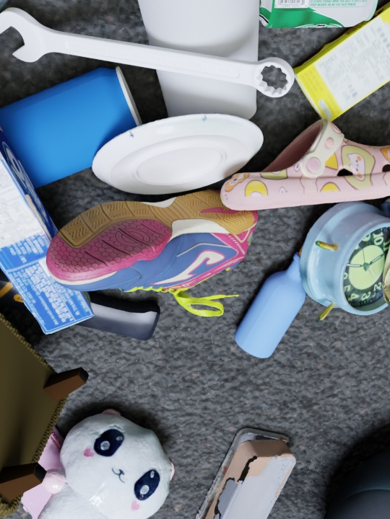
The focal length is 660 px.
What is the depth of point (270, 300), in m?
0.704
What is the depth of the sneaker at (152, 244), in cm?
62.0
